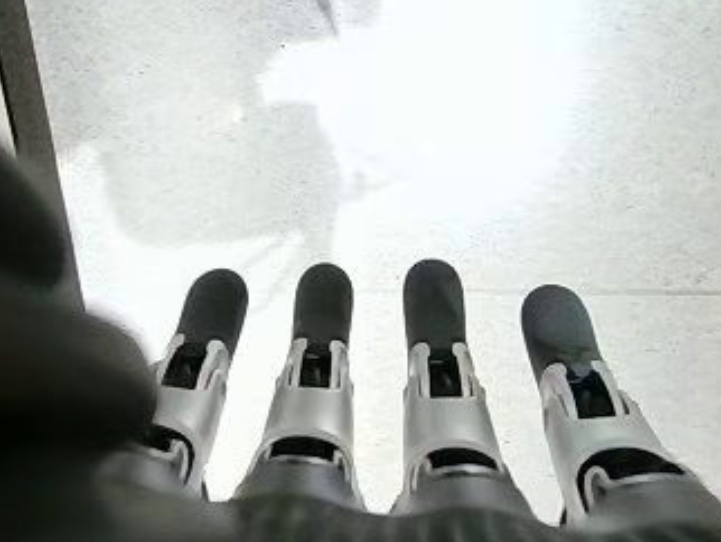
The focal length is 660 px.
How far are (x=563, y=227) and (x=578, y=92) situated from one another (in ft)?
0.36

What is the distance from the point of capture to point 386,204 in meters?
0.57

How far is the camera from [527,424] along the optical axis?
2.154ft

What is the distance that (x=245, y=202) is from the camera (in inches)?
22.33

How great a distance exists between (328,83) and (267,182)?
0.313 feet

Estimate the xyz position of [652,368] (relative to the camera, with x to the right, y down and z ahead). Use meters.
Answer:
(0.268, 0.090, 0.625)

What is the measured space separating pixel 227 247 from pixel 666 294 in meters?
0.39

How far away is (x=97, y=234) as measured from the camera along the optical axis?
0.57m

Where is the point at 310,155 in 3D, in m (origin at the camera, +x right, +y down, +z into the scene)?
(-0.042, -0.096, 0.553)

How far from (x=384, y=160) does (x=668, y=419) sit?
1.214ft

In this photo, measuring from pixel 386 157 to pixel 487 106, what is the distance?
0.292 feet

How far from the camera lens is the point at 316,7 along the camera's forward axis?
0.51m

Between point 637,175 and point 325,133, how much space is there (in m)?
0.26

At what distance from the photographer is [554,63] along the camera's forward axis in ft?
1.74

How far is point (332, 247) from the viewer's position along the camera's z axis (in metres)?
0.58

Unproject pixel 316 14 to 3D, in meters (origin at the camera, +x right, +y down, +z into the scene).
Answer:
(-0.034, -0.196, 0.513)

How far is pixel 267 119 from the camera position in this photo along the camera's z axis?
21.33 inches

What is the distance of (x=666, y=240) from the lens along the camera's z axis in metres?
0.58
